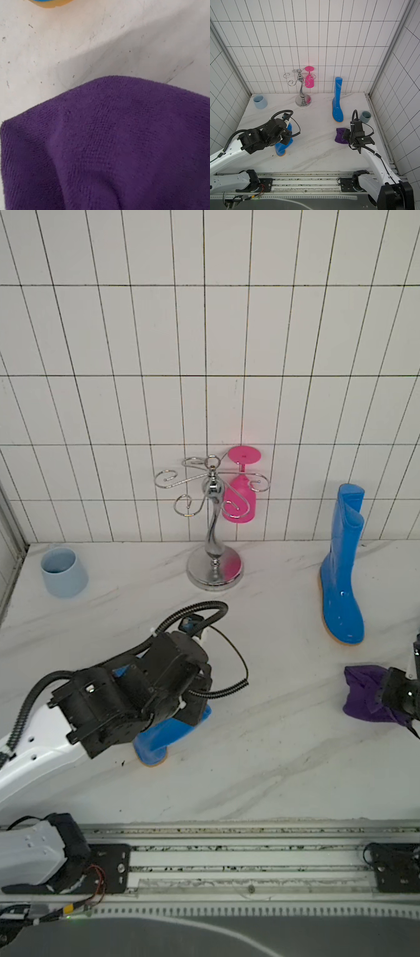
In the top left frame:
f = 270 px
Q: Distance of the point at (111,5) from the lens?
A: Somewhere near 0.207 metres.
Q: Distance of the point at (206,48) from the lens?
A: Somewhere near 0.182 metres.
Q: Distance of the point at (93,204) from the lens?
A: Somewhere near 0.092 metres.
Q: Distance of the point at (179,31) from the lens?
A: Somewhere near 0.189 metres.
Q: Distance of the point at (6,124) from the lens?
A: Somewhere near 0.130 metres.
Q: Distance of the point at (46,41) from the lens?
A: Somewhere near 0.223 metres.
